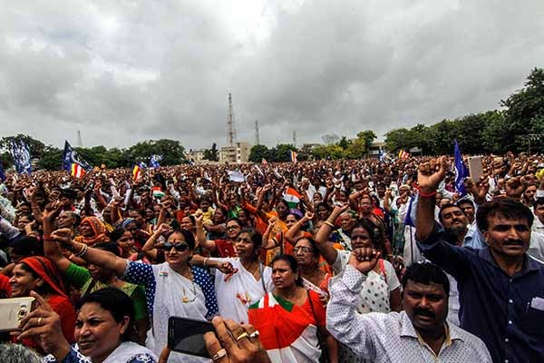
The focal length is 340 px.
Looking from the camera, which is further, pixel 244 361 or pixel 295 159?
pixel 295 159

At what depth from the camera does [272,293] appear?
7.89 feet

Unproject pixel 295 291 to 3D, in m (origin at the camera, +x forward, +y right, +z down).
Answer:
(2.42, 0.17, 0.79)

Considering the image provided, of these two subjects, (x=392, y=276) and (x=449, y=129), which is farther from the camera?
(x=449, y=129)

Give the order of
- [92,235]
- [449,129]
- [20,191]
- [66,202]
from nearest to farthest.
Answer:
[92,235], [66,202], [20,191], [449,129]

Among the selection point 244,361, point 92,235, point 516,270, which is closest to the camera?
point 244,361

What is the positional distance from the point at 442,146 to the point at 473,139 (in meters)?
4.12

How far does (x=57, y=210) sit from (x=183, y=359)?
4.92 ft

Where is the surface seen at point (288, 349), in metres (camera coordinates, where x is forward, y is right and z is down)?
(2.11, 0.10, 1.05)

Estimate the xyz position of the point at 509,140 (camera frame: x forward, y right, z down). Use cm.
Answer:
(3275, 2293, -399)

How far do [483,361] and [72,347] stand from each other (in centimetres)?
210

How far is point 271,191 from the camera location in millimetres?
8648

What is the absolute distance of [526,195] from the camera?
5.50 m

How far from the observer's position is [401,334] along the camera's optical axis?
1.69 m

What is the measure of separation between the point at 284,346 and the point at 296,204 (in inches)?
159

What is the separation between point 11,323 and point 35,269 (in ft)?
3.93

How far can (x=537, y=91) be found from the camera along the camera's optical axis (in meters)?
30.3

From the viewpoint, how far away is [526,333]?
1716mm

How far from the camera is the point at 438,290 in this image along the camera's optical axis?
5.49 ft

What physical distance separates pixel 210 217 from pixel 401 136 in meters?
62.1

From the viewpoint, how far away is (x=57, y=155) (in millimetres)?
46938

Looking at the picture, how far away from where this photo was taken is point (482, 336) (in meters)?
1.82

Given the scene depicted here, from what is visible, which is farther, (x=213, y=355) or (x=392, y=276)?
(x=392, y=276)
